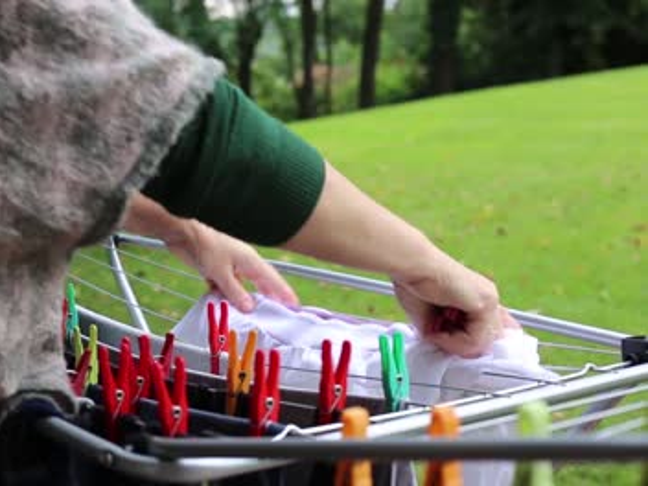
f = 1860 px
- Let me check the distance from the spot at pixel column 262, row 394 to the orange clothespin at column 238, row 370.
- ~0.1 metres
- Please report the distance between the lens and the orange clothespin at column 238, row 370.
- ~1.5 metres
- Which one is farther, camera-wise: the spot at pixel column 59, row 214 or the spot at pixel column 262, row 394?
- the spot at pixel column 262, row 394
